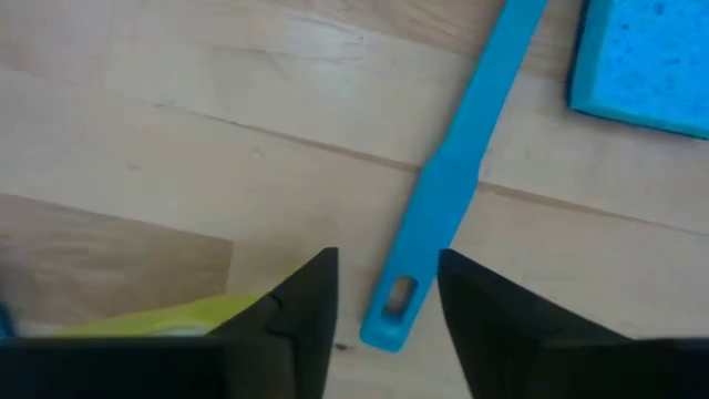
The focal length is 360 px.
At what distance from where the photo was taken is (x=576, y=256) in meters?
0.15

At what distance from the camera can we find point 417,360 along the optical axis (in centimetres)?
15.9

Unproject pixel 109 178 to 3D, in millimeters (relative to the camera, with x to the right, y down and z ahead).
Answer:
(-98, -9, 141)

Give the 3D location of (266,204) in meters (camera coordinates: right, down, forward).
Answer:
(-0.036, 0.001, 0.146)

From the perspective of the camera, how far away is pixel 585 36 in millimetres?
134

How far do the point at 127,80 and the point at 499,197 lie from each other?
15.3cm

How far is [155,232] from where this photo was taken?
0.479 ft

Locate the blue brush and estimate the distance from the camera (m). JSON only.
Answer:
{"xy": [444, 211], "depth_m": 0.144}

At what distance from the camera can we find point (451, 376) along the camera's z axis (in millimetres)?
161

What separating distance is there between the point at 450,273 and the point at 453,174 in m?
0.06

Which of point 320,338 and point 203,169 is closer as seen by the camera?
point 320,338

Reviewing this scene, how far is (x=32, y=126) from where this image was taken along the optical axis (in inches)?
5.38

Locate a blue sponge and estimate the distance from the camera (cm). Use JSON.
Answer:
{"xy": [649, 61], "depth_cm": 12.9}

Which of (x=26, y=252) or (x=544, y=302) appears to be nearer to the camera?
(x=544, y=302)

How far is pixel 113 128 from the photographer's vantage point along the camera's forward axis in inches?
5.43

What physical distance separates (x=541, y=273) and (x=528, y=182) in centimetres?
4.0

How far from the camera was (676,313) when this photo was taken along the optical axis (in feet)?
0.52
